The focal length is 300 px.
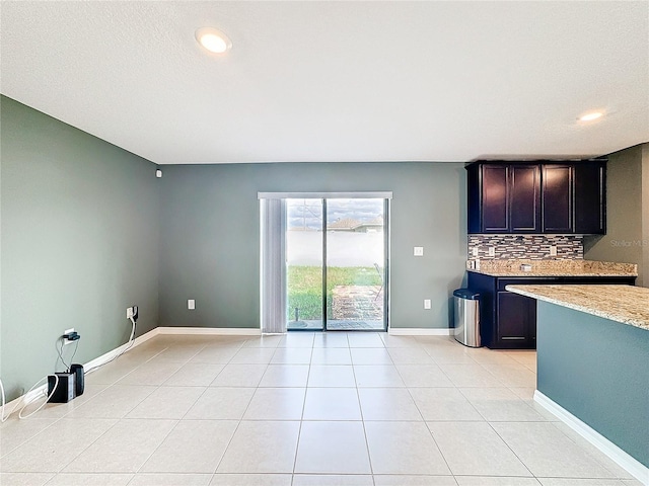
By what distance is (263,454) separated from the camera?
1769 mm

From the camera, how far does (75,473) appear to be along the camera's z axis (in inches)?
63.8

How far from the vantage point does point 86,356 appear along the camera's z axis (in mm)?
2885

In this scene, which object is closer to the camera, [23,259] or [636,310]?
[636,310]

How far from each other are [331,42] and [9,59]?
5.97 ft

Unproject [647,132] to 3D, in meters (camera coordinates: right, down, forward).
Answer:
(3.09, -1.06, 2.84)

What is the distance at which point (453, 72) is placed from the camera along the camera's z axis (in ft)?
5.97

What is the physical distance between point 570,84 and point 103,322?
4.50 m

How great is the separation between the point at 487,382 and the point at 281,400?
1828 millimetres

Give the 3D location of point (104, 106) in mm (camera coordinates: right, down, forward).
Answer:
(-1698, -1055, 2297)

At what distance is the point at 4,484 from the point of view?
5.07ft

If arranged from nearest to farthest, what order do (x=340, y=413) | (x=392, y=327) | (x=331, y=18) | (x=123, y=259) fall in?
(x=331, y=18), (x=340, y=413), (x=123, y=259), (x=392, y=327)

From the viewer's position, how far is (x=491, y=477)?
160 cm

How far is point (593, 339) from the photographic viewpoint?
6.14ft

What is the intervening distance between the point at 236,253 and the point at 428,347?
106 inches

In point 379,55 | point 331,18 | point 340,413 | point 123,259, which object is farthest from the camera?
point 123,259

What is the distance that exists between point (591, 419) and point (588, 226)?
8.95 feet

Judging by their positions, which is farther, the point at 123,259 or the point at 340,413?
the point at 123,259

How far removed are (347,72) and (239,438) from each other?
7.90 ft

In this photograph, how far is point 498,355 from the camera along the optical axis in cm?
328

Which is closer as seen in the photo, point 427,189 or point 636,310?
point 636,310

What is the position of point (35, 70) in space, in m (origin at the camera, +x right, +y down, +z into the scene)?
(-1.74, -1.04, 1.79)

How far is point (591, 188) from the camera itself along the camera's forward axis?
12.0 feet
